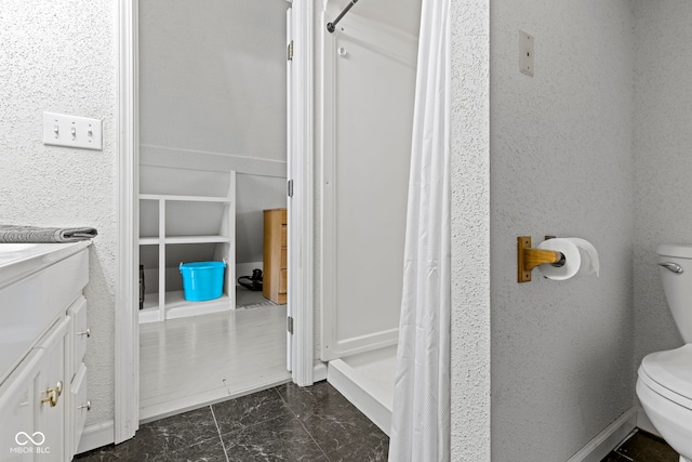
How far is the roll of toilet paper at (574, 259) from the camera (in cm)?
75.8
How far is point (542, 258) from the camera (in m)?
0.771
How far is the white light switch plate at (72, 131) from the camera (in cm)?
109.3
